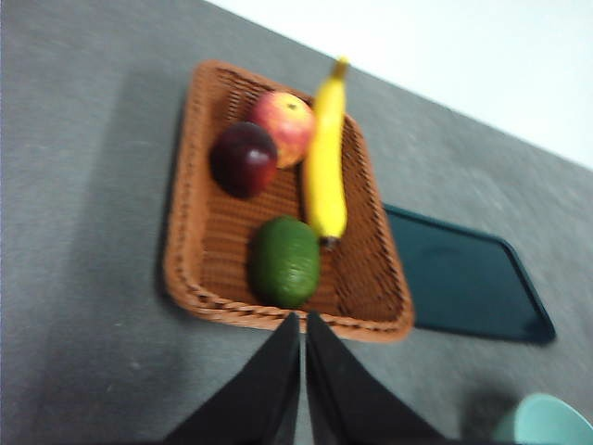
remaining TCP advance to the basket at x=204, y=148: 0.266 m
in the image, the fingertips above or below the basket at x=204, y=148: below
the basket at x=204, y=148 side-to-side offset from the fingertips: 0.088 m to the left
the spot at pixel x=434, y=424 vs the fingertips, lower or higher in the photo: lower
